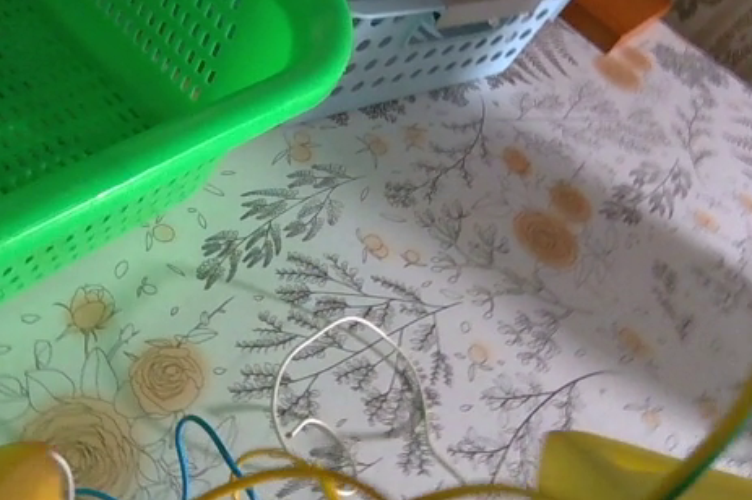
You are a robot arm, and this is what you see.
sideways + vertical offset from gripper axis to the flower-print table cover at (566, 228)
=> 15.4 cm right, 7.7 cm down.
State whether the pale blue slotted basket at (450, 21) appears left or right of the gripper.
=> Right.
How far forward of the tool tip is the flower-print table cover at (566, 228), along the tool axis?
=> Roughly 25.1 cm.
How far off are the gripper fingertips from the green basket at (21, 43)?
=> Roughly 27.5 cm.
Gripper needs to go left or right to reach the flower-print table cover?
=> Right.
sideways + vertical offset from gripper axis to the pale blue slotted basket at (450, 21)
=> 7.6 cm right, 3.4 cm up.
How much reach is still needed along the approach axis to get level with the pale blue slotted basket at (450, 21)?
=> Roughly 24.4 cm.
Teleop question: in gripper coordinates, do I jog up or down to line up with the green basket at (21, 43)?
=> Up.
